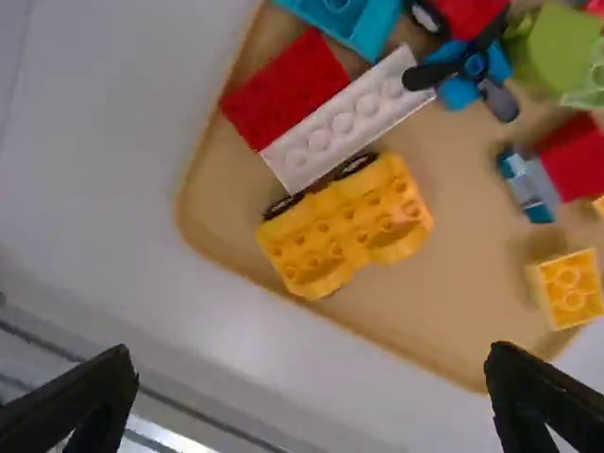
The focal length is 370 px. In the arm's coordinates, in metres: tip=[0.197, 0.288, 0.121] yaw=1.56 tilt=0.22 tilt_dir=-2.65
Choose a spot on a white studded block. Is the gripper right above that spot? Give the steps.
White studded block: at (374, 103)
Going straight down, the gripper lands at: (334, 231)
Gap right in the picture ≈ 0.020 m
Gap up in the picture ≈ 0.071 m
Picture right, in the arm's axes = (cos(yaw), sin(yaw)) = (cos(1.56), sin(1.56)) = (0.011, 1.000)
Picture up, in the arm's axes = (-sin(yaw), cos(yaw)) = (-1.000, 0.011)
Move = gap right × picture right + gap up × picture up = 0.020 × (0.011, 1.000) + 0.071 × (-1.000, 0.011) = (-0.071, 0.021) m
Goal = tip + move = (0.197, 0.288) + (-0.071, 0.021) = (0.126, 0.309) m
Length of the move = √((-0.071)² + 0.021²) = 0.074 m
Lined up (within 0.02 m)? 0.074 ≥ 0.02, so no
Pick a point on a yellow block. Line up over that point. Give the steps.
Yellow block: at (567, 287)
Going straight down, the gripper lands at: (334, 231)
Gap right in the picture ≈ 0.141 m
Gap up in the picture ≈ -0.035 m
Picture right, in the arm's axes = (cos(yaw), sin(yaw)) = (cos(1.56), sin(1.56)) = (0.011, 1.000)
Picture up, in the arm's axes = (-sin(yaw), cos(yaw)) = (-1.000, 0.011)
Move = gap right × picture right + gap up × picture up = 0.141 × (0.011, 1.000) + (-0.035) × (-1.000, 0.011) = (0.037, 0.141) m
Goal = tip + move = (0.197, 0.288) + (0.037, 0.141) = (0.234, 0.429) m
Length of the move = √(0.037² + 0.141²) = 0.146 m
Lined up before the move (within 0.02 m)? 0.146 ≥ 0.02, so no
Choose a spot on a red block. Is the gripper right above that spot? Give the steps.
Red block: at (305, 75)
Going straight down, the gripper lands at: (334, 231)
Gap right in the picture ≈ -0.017 m
Gap up in the picture ≈ 0.086 m
Picture right, in the arm's axes = (cos(yaw), sin(yaw)) = (cos(1.56), sin(1.56)) = (0.011, 1.000)
Picture up, in the arm's axes = (-sin(yaw), cos(yaw)) = (-1.000, 0.011)
Move = gap right × picture right + gap up × picture up = -0.017 × (0.011, 1.000) + 0.086 × (-1.000, 0.011) = (-0.086, -0.016) m
Goal = tip + move = (0.197, 0.288) + (-0.086, -0.016) = (0.111, 0.272) m
Length of the move = √((-0.086)² + (-0.016)²) = 0.087 m
Lined up (within 0.02 m)? 0.087 ≥ 0.02, so no
